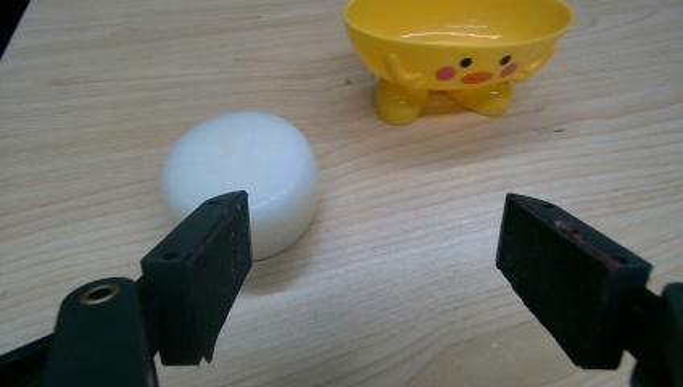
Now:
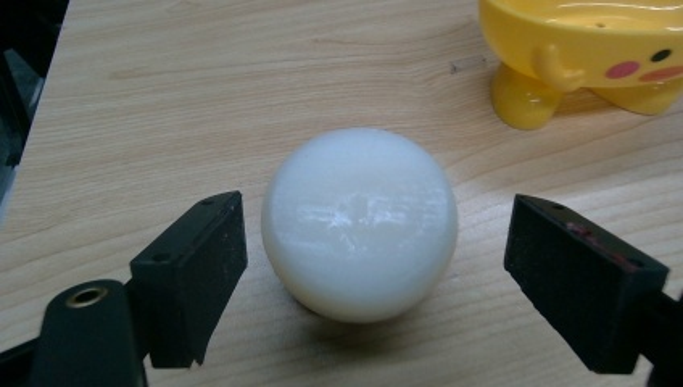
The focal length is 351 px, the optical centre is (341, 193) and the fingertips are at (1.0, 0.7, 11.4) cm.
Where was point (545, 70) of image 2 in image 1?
[394, 73]
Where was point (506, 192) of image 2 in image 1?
[378, 170]
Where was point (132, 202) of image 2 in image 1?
[59, 179]
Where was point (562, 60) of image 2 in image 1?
[403, 65]
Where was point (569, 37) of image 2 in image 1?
[402, 48]
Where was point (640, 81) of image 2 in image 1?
[463, 83]
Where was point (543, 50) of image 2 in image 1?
[388, 58]
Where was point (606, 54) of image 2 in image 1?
[429, 60]
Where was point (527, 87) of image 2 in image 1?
[396, 92]
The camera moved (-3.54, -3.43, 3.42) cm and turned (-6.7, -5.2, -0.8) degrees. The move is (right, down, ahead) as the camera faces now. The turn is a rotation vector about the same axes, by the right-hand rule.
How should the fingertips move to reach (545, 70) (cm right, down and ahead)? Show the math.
Match in image 1: (394, 73)
Lens distortion: small
With the camera's turn undone = (394, 73) rotated by (6.7, 5.2, 0.8) degrees = (433, 23)
Shift in x = 433 - 545 = -112 px
Pixels from centre = 433 - 341 = 92 px
Depth = (focal length * move right - pixels from centre * move ahead) / shift = (351 * (-3.54) - 92 * 3.42) / (-112) = (-1242.54 - 314.64) / (-112) = -1557.18 / (-112) = 13.9 cm
Right of the camera = (x - centre x) * depth / focal length = (545 - 341) * 13.9 / 351 = 8.1 cm
Down from the camera = (y - centre y) * depth / focal length = (70 - 193) * 13.9 / 351 = -4.9 cm
Offset = (right, down, depth) - fingertips = (8.1, -4.9, 13.9) - (1.0, 0.7, 11.4) = (7.1, -5.6, 2.5) cm
If I closed now, would that point be between the fingertips? no
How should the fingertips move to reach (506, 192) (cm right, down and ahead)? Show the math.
Match in image 1: (378, 170)
Lens distortion: small
With the camera's turn undone = (378, 170) rotated by (6.7, 5.2, 0.8) degrees = (412, 128)
Shift in x = 412 - 506 = -94 px
Pixels from centre = 412 - 341 = 71 px
Depth = (focal length * move right - pixels from centre * move ahead) / shift = (351 * (-3.54) - 71 * 3.42) / (-94) = (-1242.54 - 242.82) / (-94) = -1485.36 / (-94) = 15.8 cm
Right of the camera = (x - centre x) * depth / focal length = (506 - 341) * 15.8 / 351 = 7.4 cm
Down from the camera = (y - centre y) * depth / focal length = (192 - 193) * 15.8 / 351 = 0.0 cm
Offset = (right, down, depth) - fingertips = (7.4, 0.0, 15.8) - (1.0, 0.7, 11.4) = (6.4, -0.7, 4.4) cm
If I closed now, would that point be between the fingertips? no
